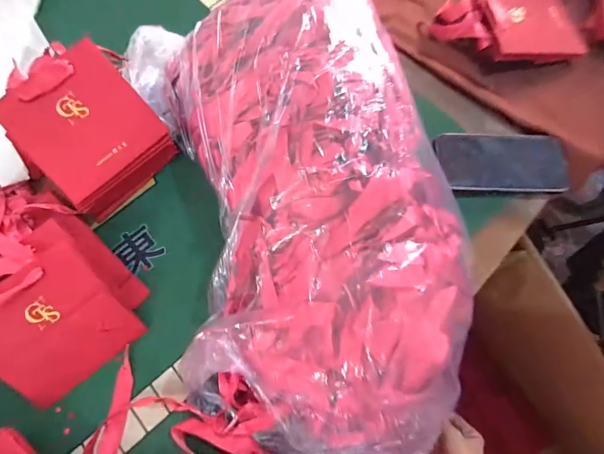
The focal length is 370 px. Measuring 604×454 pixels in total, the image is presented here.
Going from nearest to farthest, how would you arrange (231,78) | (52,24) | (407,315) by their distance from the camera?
(407,315) → (231,78) → (52,24)

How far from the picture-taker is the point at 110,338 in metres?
0.41

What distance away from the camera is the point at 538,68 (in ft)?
1.84

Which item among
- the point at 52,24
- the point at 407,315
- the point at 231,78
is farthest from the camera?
the point at 52,24

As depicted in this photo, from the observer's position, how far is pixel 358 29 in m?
0.39

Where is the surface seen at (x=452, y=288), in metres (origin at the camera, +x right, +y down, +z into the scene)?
(0.142, 0.059, 0.357)

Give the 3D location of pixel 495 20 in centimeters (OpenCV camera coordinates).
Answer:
(26.4, -28.2, 52.1)

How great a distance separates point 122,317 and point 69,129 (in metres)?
0.23

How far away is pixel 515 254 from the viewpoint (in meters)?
0.58

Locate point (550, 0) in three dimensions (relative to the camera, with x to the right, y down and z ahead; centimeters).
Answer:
(35.8, -32.7, 55.5)

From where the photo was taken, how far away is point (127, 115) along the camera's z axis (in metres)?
0.43

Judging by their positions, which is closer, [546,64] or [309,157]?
[309,157]

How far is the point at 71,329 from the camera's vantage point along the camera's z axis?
1.325 feet

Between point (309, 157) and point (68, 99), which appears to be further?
point (68, 99)

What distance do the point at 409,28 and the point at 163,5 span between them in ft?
1.26

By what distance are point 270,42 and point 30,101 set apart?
0.28 metres

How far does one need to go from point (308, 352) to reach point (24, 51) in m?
0.59

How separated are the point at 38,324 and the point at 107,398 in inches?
4.45

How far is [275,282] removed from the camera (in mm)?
367

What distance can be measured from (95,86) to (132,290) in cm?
24.3

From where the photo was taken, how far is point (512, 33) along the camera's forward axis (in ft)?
1.73

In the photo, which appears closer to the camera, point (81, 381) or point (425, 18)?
point (81, 381)

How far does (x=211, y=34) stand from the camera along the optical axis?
414mm
